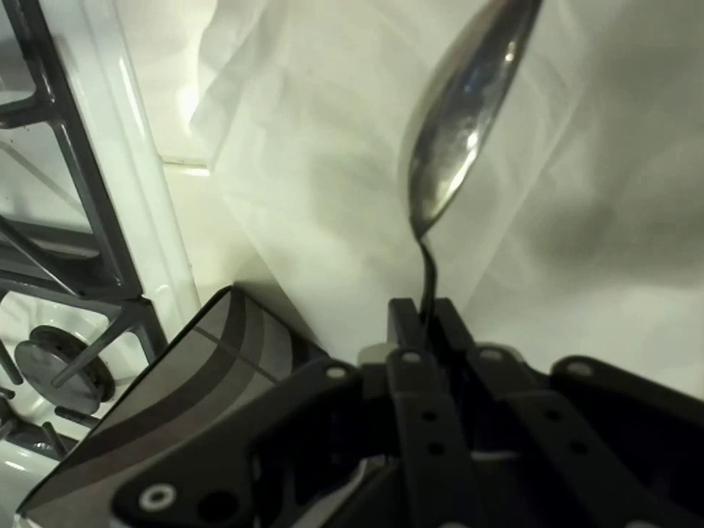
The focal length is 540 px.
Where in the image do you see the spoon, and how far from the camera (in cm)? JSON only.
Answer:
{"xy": [451, 155], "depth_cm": 14.8}

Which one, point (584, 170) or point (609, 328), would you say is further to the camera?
point (609, 328)

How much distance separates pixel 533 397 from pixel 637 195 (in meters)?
0.100

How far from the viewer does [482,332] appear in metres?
0.226

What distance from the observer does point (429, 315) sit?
0.161 meters

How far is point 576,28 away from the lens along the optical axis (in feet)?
0.512

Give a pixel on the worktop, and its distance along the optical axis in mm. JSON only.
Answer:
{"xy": [208, 237], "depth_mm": 258}

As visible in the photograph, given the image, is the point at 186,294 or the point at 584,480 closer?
the point at 584,480

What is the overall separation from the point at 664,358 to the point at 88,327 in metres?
0.360

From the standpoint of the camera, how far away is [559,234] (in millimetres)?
191

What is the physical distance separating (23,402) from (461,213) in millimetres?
457

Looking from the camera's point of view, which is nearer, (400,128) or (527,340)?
(400,128)

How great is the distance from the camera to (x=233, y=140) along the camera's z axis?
0.218 m

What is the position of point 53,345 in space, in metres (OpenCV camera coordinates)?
(-0.229, 0.063, 0.403)

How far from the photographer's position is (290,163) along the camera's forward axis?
0.215 m

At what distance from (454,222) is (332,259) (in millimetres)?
56

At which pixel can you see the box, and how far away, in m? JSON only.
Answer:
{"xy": [177, 410], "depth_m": 0.213}

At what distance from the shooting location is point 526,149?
7.04 inches

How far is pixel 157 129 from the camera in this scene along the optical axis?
235mm

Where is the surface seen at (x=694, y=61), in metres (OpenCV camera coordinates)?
(0.092, -0.055, 0.150)
